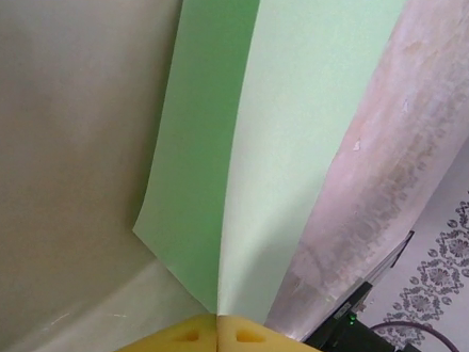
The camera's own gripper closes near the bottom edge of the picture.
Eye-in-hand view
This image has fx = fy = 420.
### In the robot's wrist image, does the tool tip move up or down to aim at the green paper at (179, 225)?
up

